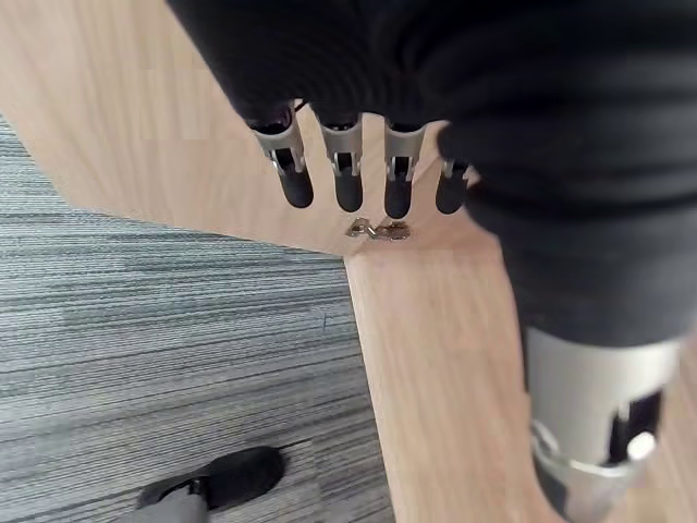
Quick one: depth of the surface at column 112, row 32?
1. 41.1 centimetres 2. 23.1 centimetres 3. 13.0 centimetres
2.
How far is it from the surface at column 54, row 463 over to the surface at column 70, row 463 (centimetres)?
1.6 centimetres
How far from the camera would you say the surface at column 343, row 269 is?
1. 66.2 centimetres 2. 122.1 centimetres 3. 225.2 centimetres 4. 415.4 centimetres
1.
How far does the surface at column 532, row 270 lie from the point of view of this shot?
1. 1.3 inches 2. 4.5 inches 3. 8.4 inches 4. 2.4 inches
4.
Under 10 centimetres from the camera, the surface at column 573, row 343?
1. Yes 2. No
1.
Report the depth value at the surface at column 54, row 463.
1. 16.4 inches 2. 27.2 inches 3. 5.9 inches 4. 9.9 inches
1.
